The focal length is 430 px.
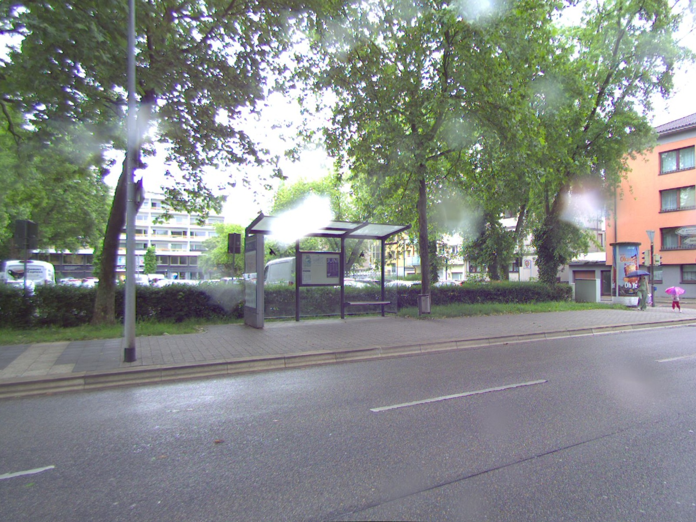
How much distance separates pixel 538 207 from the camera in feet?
64.9

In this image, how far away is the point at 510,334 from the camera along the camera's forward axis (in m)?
10.3

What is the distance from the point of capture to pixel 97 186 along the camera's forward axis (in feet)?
170

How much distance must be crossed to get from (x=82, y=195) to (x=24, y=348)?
157 ft

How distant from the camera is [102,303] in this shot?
11256 millimetres

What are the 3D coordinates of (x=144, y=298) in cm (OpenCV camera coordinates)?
(-583, 105, 1281)

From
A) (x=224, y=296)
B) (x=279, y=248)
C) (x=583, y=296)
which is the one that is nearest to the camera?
(x=224, y=296)

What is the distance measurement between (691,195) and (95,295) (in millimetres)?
35971

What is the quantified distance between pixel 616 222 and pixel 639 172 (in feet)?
13.0

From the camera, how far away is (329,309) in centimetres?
1557

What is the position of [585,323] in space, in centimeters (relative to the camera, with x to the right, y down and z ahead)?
(680, 172, 1176)

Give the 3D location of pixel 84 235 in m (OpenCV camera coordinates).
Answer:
(-33.65, -3.09, 57.70)

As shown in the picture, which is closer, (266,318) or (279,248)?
(266,318)

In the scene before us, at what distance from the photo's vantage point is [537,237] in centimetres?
2045

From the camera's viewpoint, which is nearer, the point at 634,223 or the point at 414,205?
the point at 414,205

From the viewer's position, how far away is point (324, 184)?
39.9 meters

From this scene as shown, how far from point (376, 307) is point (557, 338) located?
24.6 feet

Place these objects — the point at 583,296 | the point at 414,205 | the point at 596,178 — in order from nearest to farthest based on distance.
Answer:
the point at 414,205 → the point at 596,178 → the point at 583,296

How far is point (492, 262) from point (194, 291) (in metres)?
18.4

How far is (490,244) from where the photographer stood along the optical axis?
24672 millimetres

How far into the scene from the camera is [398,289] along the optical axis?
17094mm

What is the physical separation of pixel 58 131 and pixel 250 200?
19.1 ft

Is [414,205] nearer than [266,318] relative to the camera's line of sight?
No
